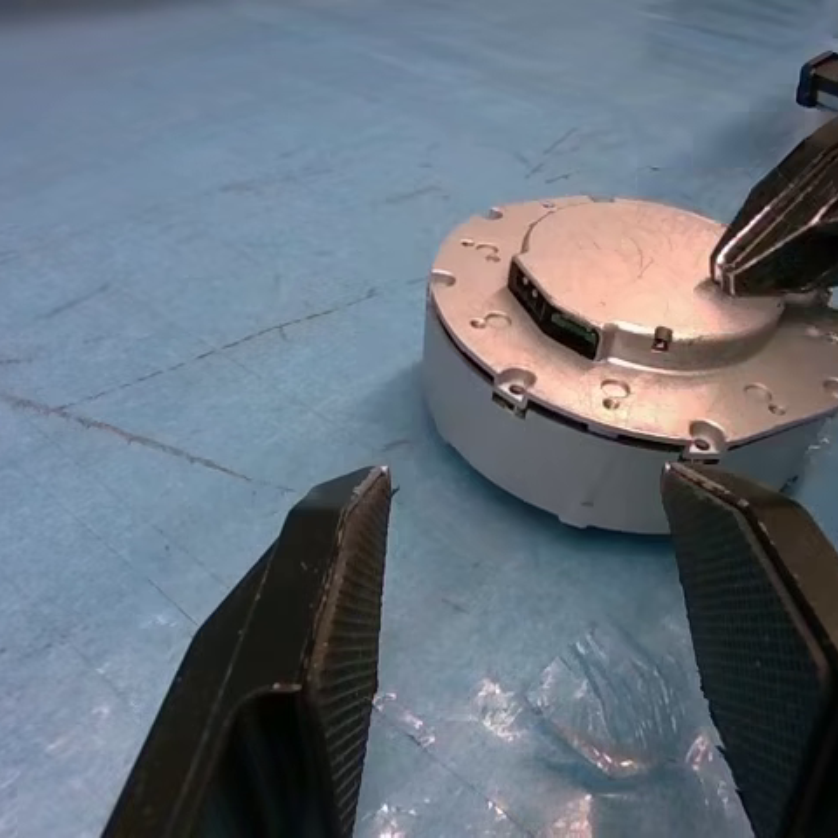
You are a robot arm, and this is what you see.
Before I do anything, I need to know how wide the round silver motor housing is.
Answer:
0.093 meters
